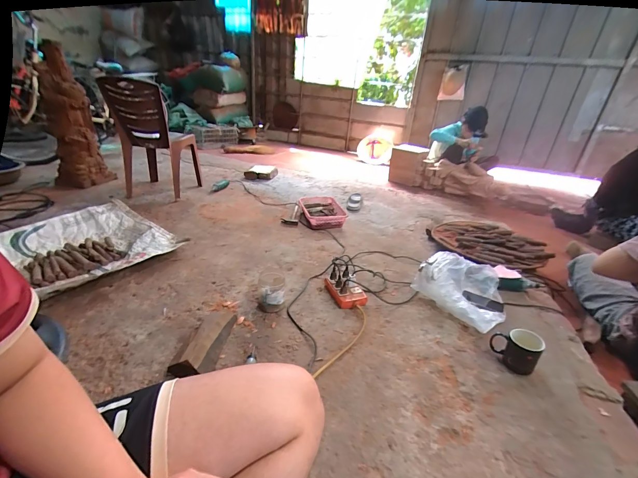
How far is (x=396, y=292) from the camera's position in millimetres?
1119

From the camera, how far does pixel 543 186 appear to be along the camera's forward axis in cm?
232.1

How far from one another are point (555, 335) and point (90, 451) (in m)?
1.148

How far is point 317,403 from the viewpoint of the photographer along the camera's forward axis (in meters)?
0.493

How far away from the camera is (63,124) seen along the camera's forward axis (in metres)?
1.360

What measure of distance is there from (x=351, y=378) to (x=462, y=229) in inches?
41.60

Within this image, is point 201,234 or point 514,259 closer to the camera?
point 514,259

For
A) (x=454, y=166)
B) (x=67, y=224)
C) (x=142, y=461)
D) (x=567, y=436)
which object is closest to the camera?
(x=142, y=461)

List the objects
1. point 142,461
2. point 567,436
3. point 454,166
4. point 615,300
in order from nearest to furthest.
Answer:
point 142,461 < point 567,436 < point 615,300 < point 454,166

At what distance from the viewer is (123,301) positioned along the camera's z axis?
921 mm

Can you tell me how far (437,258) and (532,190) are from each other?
1.845 metres

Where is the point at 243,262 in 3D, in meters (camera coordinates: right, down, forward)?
(-0.312, 0.098, 1.211)

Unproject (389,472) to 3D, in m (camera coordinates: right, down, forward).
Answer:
(0.143, 0.472, 0.591)

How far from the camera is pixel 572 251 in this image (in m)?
1.419

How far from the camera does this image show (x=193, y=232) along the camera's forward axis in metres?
1.355

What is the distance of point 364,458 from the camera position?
24.08 inches

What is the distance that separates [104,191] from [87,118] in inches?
14.34

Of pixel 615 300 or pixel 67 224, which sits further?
pixel 67 224

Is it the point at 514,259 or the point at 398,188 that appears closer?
the point at 514,259

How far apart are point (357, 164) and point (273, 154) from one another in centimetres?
80.8

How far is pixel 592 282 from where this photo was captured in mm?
1075

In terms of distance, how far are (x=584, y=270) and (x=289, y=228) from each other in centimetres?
125.0

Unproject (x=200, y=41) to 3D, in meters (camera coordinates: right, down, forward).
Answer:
(-0.828, -1.385, 2.054)
